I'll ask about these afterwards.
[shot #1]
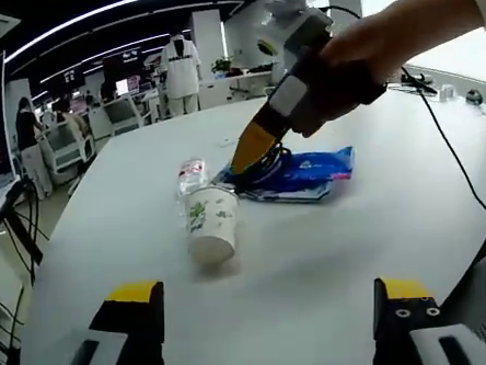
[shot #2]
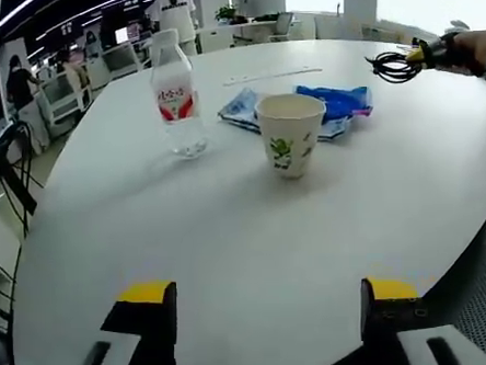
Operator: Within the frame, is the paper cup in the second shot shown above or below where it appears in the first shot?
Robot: above
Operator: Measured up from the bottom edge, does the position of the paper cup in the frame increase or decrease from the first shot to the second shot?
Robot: increase
